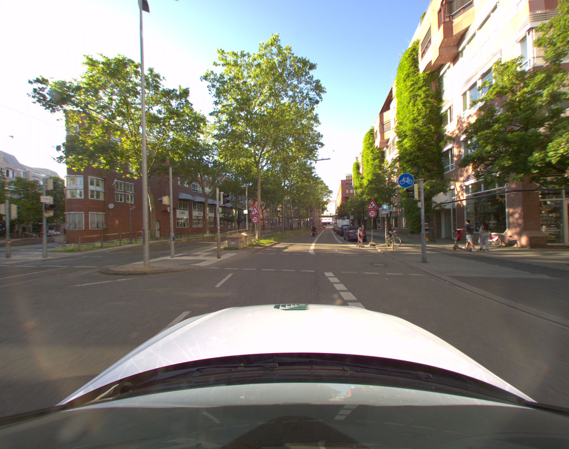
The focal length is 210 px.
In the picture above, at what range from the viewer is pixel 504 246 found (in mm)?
12597

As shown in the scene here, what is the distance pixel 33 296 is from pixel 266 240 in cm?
1481

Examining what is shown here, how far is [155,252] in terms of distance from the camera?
44.8ft

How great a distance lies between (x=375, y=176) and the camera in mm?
28120

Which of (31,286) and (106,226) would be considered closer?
(31,286)

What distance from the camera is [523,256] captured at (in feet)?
31.5

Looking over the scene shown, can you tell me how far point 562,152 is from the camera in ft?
23.9

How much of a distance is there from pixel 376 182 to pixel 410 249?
666 inches

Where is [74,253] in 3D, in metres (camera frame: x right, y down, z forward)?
(-13.64, 1.94, 13.60)

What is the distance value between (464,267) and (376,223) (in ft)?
114

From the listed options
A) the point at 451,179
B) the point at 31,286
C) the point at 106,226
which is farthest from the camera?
the point at 106,226

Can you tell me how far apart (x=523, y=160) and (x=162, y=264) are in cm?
1489

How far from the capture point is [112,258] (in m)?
11.2

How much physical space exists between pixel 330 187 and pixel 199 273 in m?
63.9

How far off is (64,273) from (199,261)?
4404 mm

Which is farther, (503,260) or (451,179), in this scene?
(451,179)

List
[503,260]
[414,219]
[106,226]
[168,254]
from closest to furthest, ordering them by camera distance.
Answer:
[503,260]
[168,254]
[414,219]
[106,226]

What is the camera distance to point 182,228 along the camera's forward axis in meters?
47.2

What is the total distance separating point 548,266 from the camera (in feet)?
24.6

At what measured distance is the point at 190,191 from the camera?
5044 centimetres

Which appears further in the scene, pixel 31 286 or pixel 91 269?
pixel 91 269

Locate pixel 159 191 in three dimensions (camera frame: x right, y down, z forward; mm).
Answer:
(-24937, -6056, 41091)

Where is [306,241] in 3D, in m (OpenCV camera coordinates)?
(1.74, 1.73, 21.01)
